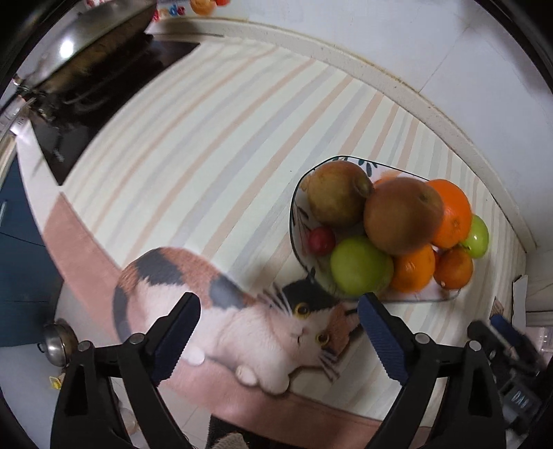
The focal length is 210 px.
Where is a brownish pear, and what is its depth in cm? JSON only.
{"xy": [337, 195], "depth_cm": 17.1}
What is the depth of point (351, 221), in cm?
18.1
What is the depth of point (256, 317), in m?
0.204
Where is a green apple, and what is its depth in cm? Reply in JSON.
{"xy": [359, 265], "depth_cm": 16.4}
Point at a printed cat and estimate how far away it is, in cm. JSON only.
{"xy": [242, 321], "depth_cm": 20.2}
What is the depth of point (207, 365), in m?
0.187
